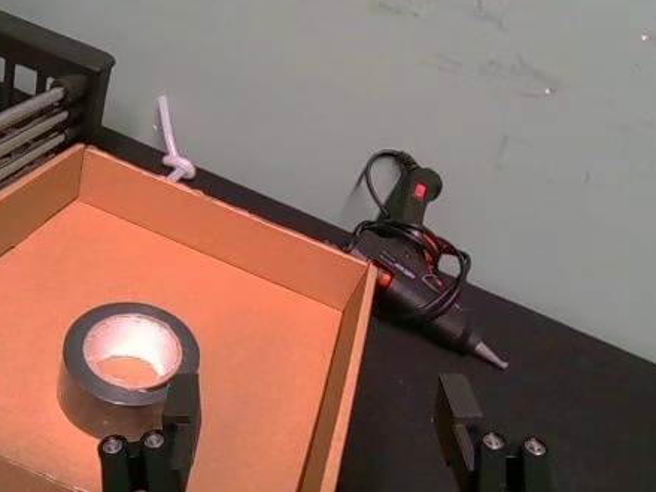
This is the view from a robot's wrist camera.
farther of the spot at (191, 255) and the spot at (570, 325): the spot at (570, 325)
the spot at (615, 233) to the spot at (73, 421) depth separation: 7 inches
the spot at (139, 205) depth (from camera): 14 inches
distance between the spot at (191, 255) and the spot at (615, 233): 12 inches
camera depth of the spot at (451, 99): 16 inches
